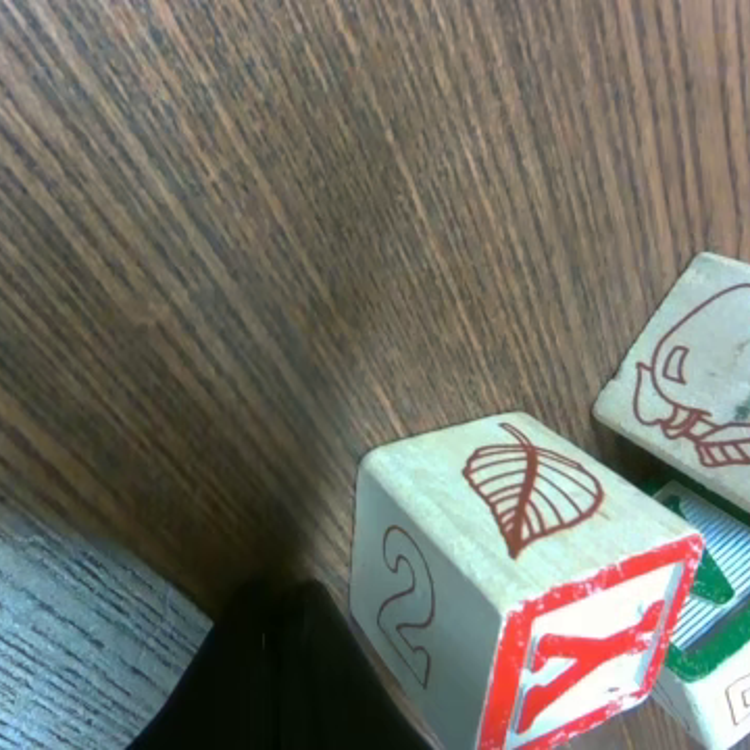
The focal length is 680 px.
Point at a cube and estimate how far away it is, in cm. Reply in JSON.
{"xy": [523, 563], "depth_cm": 7.2}
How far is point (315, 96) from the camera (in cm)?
6.8
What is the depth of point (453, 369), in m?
0.09
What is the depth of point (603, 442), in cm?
11.2
